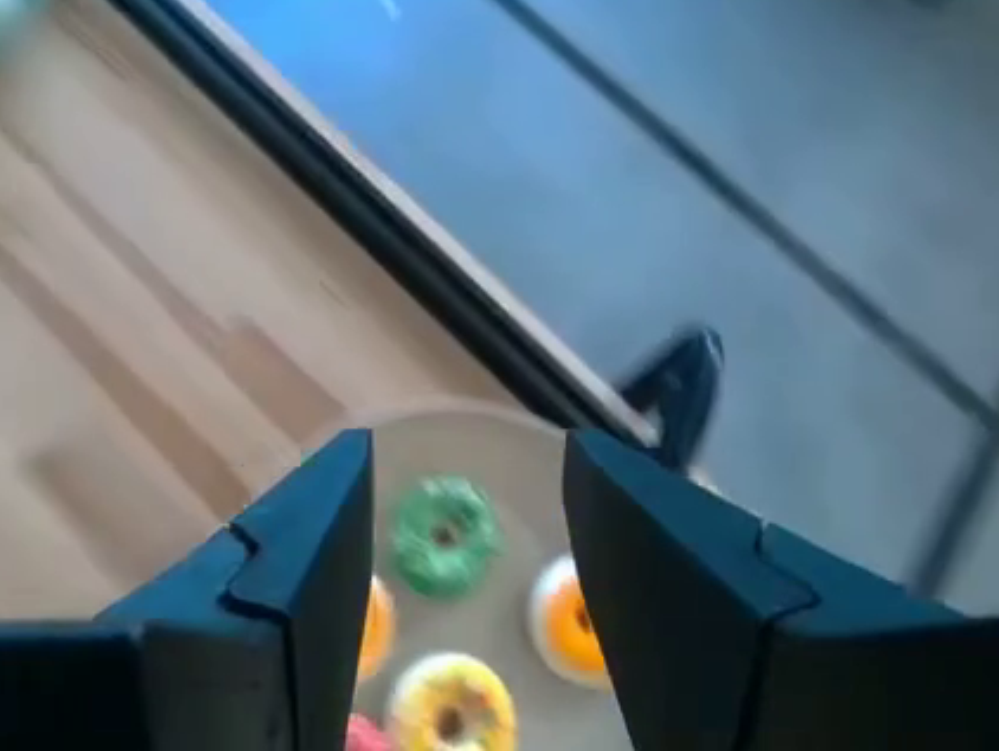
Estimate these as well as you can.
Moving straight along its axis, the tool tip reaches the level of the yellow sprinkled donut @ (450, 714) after 5 inches.
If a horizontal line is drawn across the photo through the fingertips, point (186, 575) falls below it.
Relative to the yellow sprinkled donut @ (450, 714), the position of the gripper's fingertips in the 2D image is higher.
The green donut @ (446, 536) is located 9 inches from the end effector's fingertips.
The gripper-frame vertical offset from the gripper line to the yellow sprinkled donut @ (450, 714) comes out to 7 inches down.
